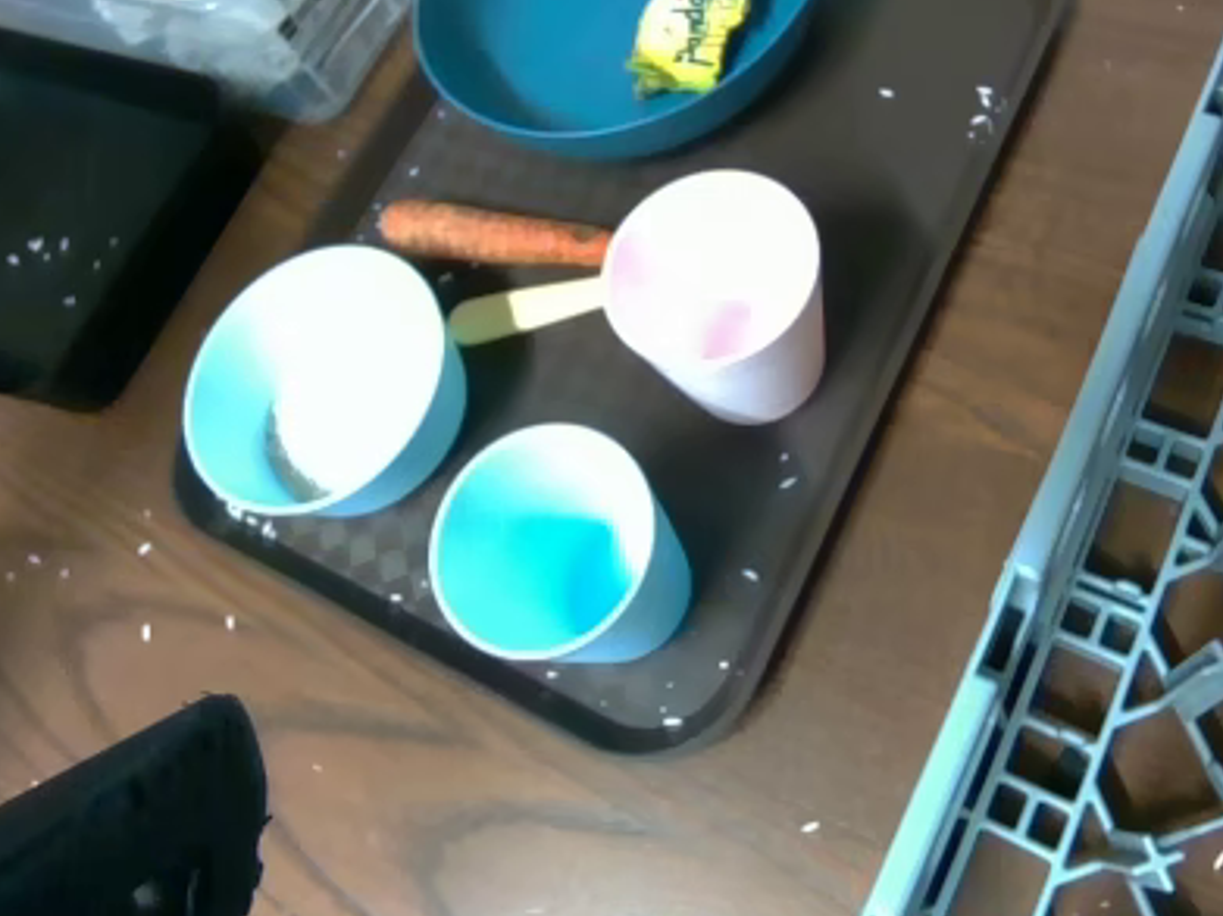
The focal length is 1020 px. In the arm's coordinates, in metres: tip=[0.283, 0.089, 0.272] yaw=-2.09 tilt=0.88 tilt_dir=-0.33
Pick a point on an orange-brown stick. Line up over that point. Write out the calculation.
Orange-brown stick: at (426, 226)
Going straight down, the gripper lands at: (907, 839)
Gap right in the image ≈ -0.206 m
Gap up in the image ≈ 0.258 m
Image right, in the arm's axes = (cos(yaw), sin(yaw)) = (cos(-2.09), sin(-2.09)) = (-0.496, -0.868)
Image up, in the arm's axes = (-sin(yaw), cos(yaw)) = (0.868, -0.496)
Move = gap right × image right + gap up × image up = -0.206 × (-0.496, -0.868) + 0.258 × (0.868, -0.496) = (0.326, 0.051) m
Goal = tip + move = (0.283, 0.089) + (0.326, 0.051) = (0.609, 0.140) m
Length of the move = √(0.326² + 0.051²) = 0.330 m
Lined up already (within 0.02 m)? 0.330 ≥ 0.02, so no
